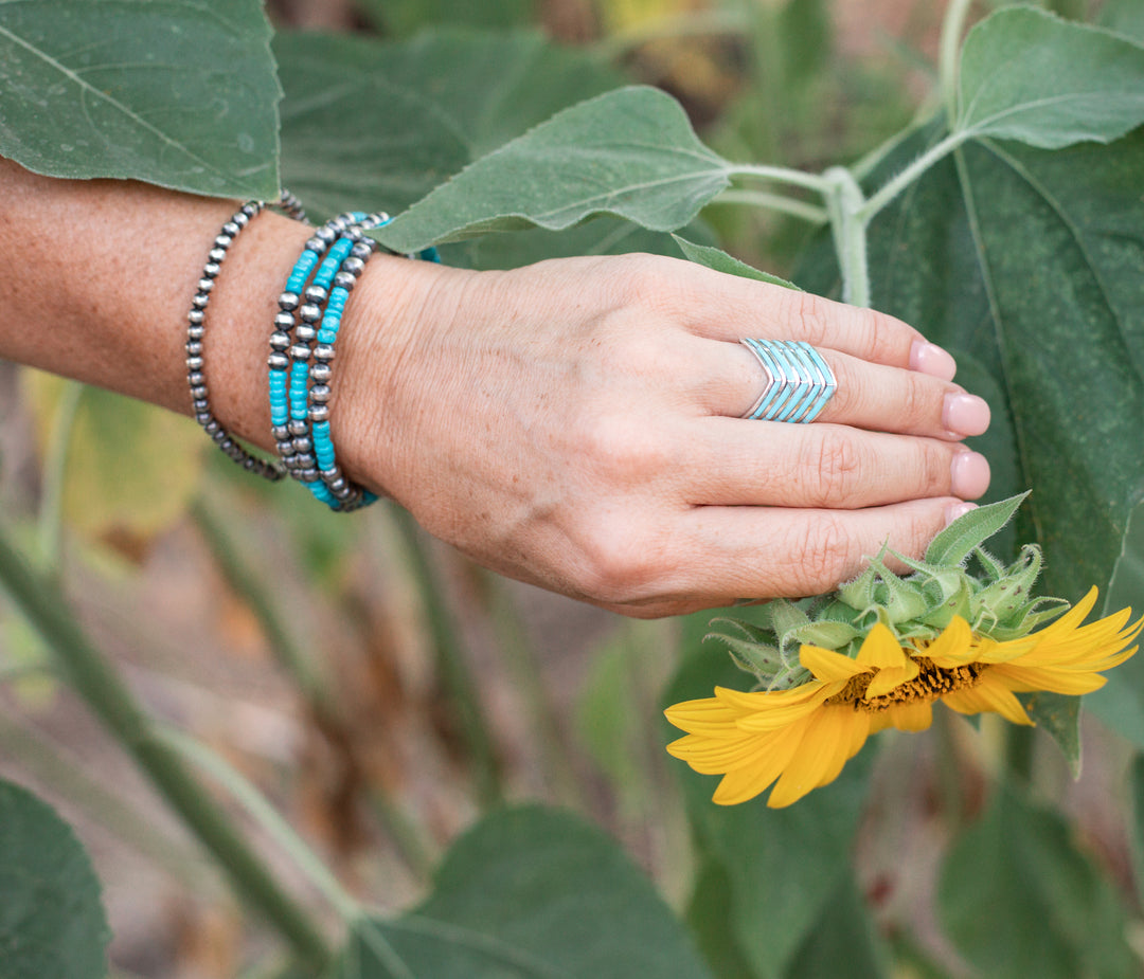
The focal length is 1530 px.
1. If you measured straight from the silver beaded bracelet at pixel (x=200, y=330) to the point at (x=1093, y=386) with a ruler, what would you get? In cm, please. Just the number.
24.1
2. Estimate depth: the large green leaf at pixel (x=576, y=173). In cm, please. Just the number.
39.6
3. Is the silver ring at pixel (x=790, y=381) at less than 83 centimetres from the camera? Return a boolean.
True
